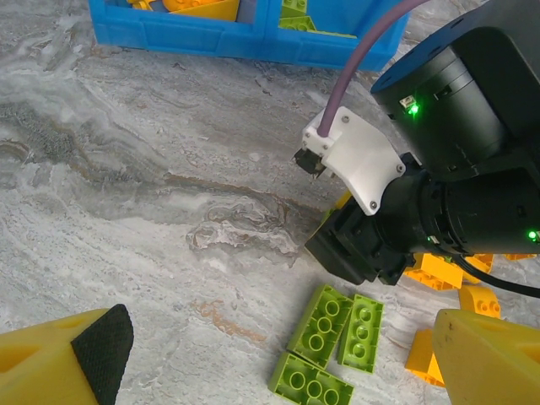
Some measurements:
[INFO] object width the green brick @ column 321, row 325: 35 millimeters.
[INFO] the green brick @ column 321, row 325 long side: 63 millimeters.
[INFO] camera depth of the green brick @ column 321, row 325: 290 millimeters.
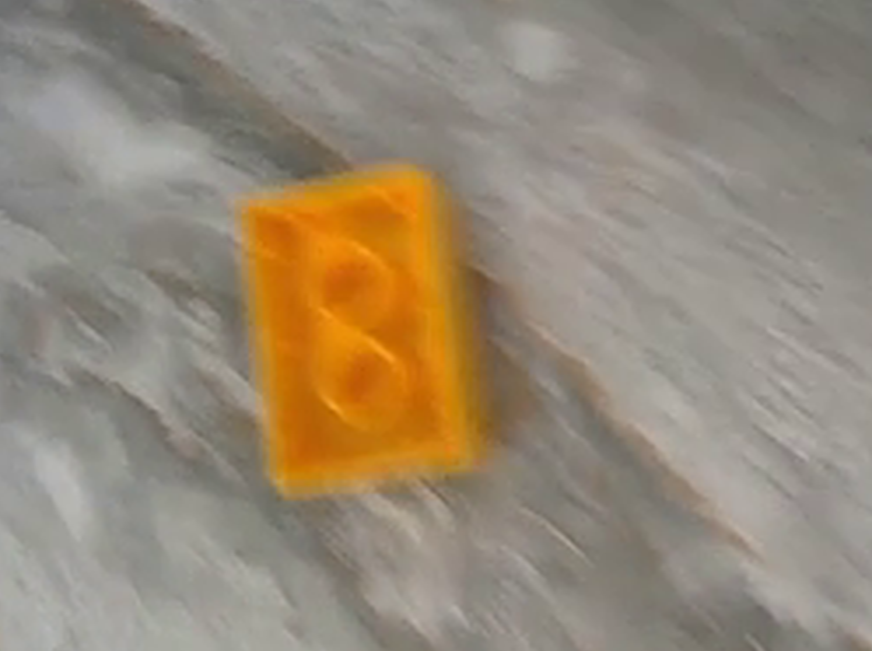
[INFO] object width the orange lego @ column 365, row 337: 35 millimeters.
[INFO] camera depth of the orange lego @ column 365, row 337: 220 millimeters.
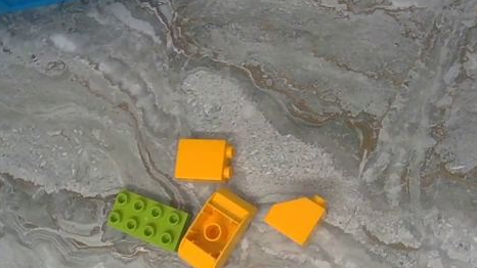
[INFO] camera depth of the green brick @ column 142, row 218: 314 millimeters.
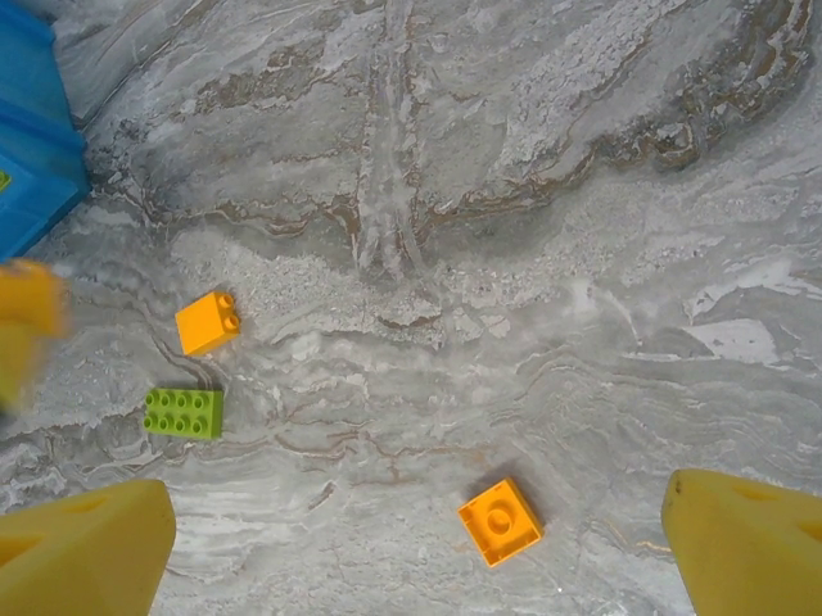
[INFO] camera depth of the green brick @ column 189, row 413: 341 millimeters.
